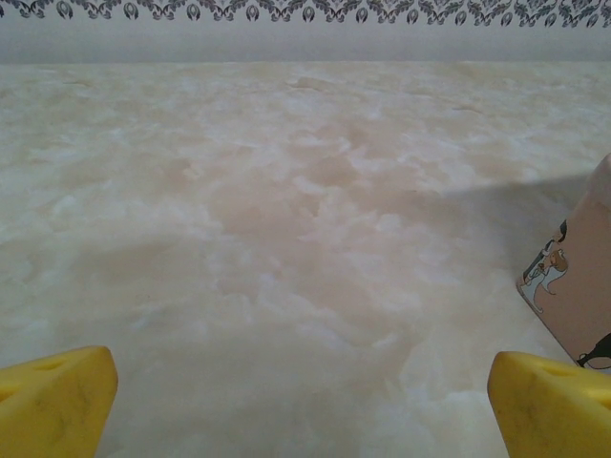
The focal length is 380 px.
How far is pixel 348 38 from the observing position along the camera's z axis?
0.422 metres

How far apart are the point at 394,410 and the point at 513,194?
19.1cm

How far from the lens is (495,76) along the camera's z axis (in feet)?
1.376

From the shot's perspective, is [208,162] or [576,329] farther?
[208,162]

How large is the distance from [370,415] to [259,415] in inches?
1.85

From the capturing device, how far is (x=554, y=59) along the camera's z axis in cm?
48.2

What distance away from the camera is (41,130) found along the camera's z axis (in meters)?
0.290

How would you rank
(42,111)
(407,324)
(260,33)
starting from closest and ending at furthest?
(407,324), (42,111), (260,33)

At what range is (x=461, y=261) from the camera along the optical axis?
0.222 metres

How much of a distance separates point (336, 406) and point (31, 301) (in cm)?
15.7

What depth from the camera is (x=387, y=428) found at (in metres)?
0.155

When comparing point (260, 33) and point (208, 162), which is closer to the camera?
point (208, 162)

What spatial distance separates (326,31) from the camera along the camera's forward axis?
41.3 cm

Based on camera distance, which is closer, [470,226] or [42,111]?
[470,226]

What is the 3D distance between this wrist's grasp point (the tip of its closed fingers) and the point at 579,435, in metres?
0.056

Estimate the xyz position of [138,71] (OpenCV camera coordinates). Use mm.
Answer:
(-160, -161, 372)

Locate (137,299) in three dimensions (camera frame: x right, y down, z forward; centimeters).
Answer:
(-8.2, 3.4, 19.0)

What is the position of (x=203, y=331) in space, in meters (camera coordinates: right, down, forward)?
(-0.046, 0.048, 0.180)

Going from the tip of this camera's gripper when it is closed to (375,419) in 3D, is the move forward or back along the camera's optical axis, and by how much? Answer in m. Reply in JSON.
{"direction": "forward", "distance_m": 0.063}

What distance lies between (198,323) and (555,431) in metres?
0.149

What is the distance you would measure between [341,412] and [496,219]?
0.170 meters

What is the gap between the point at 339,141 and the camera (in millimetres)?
304

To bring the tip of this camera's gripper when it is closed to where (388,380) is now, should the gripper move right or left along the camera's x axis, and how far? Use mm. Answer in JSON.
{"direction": "right", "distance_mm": 39}

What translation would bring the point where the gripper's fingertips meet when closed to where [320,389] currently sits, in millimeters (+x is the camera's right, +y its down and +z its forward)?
(8, 35, 71)

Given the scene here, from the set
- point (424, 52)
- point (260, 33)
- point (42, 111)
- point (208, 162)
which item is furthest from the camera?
point (424, 52)

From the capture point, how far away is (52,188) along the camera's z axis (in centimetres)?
24.4

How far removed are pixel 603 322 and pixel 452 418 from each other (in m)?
0.079
